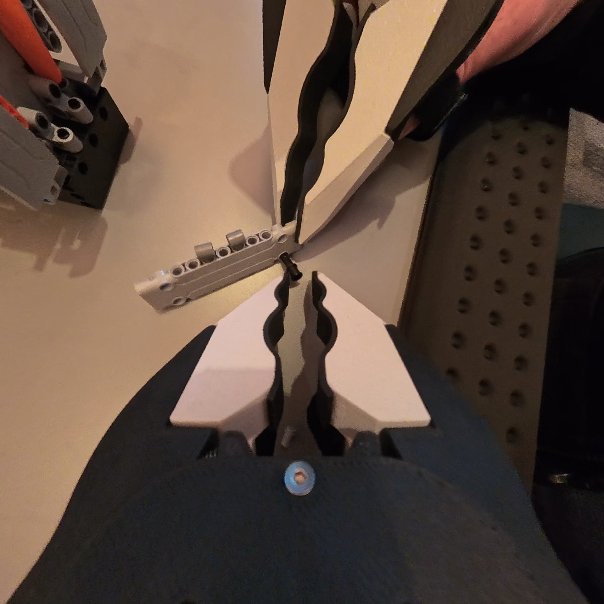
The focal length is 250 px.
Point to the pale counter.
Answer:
[81, 359]

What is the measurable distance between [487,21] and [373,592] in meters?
0.148

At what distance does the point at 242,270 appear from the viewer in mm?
145

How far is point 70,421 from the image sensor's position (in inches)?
5.01

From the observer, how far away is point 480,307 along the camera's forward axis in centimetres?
15.7

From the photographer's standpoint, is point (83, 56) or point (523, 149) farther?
point (523, 149)

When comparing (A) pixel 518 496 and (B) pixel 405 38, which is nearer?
(A) pixel 518 496

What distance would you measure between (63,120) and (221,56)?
0.364 ft

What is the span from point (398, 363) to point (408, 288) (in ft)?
0.344

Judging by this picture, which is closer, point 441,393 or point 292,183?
point 441,393

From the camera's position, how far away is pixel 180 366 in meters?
0.078

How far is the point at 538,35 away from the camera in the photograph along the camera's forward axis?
125 millimetres

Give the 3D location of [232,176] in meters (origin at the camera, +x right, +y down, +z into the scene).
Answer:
(-0.044, -0.080, 0.162)

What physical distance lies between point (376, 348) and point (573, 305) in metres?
0.208

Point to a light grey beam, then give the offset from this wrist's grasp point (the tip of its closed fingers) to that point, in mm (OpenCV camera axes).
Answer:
(215, 268), offset (-45, -2, -20)

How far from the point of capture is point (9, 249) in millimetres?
133

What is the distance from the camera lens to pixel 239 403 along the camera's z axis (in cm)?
6.7

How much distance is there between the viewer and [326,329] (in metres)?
0.102

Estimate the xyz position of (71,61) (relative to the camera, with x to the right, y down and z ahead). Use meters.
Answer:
(-0.140, -0.147, 0.154)

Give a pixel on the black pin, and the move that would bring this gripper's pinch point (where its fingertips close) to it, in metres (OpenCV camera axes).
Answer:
[290, 265], offset (-0.007, -0.006, -0.003)

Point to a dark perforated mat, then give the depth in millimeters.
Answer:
[496, 261], 164 millimeters
